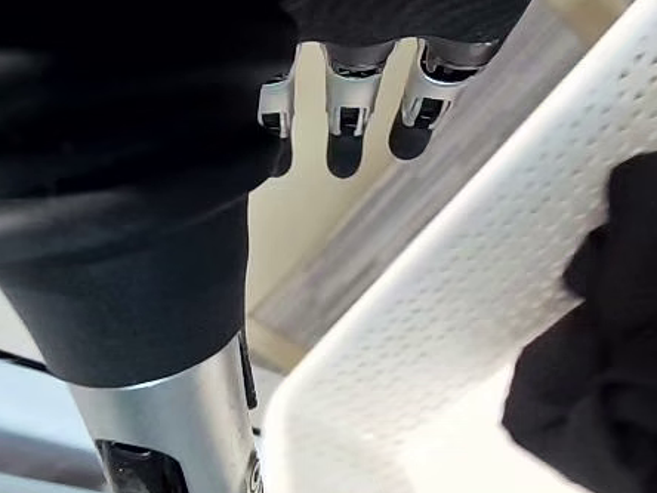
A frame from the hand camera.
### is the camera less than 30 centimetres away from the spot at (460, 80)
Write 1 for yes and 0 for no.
1

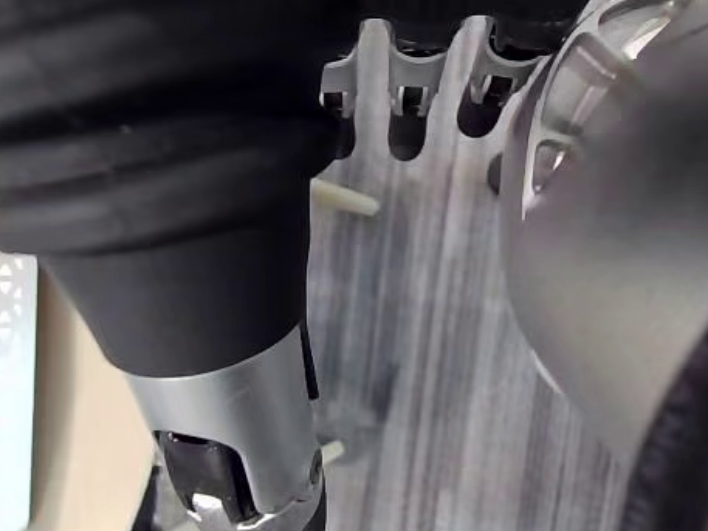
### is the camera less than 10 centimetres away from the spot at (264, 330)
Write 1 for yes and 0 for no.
1

